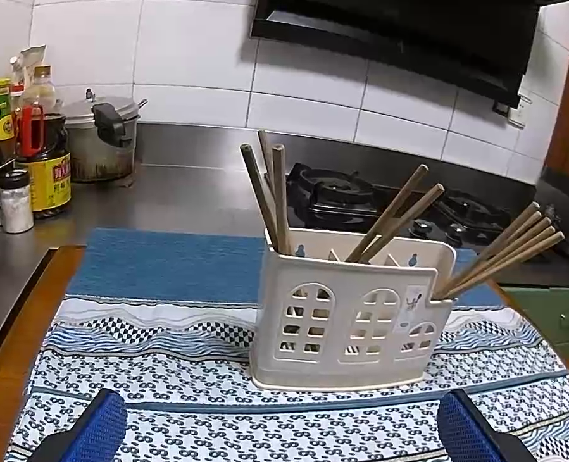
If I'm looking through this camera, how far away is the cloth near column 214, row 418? 31.2 cm
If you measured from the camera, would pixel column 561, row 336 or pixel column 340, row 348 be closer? Pixel column 340, row 348
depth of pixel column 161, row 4 89.1 cm
